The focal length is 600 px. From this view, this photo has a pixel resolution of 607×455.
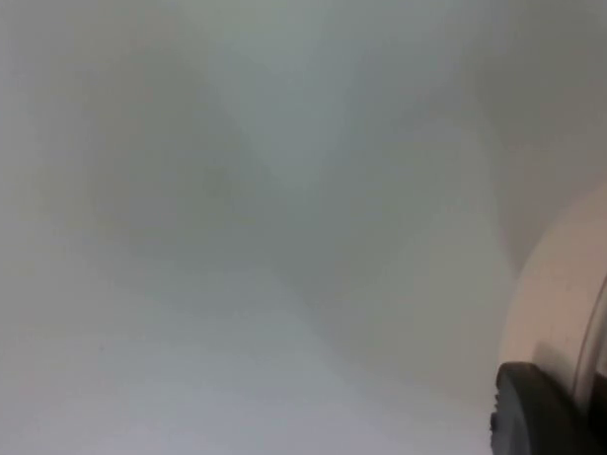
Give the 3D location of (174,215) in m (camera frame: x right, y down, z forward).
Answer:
(-0.046, -0.004, 0.217)

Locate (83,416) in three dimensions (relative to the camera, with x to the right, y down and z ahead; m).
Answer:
(-0.081, 0.069, 0.224)

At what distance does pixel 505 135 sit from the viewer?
8.44 inches

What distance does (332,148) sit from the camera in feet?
0.70

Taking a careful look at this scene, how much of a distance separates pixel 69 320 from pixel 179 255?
0.05 metres

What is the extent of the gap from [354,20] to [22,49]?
11.5cm

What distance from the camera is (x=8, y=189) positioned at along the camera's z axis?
216 mm

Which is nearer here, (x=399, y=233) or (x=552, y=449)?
(x=552, y=449)

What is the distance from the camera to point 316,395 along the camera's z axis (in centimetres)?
22.4

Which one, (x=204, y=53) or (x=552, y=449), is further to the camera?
(x=204, y=53)

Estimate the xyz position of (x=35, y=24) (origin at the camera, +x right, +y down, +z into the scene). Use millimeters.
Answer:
(-92, -70, 211)

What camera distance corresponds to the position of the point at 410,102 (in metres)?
0.21

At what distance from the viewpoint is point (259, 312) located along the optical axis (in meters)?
0.22

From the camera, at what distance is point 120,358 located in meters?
0.22

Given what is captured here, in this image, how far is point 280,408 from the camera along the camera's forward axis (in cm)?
22.4

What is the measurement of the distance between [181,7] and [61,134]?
61 mm

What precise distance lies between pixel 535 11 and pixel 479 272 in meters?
0.09

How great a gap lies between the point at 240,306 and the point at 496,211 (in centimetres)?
9.9

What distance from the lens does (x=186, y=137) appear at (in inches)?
8.45

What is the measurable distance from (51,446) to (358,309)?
0.408 feet

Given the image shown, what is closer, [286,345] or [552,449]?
[552,449]
